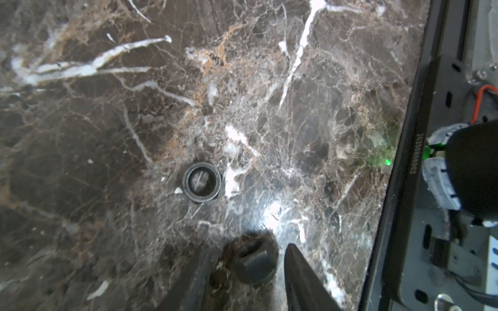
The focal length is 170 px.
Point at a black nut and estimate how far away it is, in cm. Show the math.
Pixel: (256, 257)
Edge pixels: (248, 242), (264, 281)
Apparent size = sqrt((264 - 248)^2 + (281 - 242)^2) = 42 px
Actual size ≈ 2.1 cm
Distance from the camera = focal length * actual size / apparent size = 170 * 2.1 / 42 = 8.5 cm
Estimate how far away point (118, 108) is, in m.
0.103
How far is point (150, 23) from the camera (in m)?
0.116
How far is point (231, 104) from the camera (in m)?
0.118
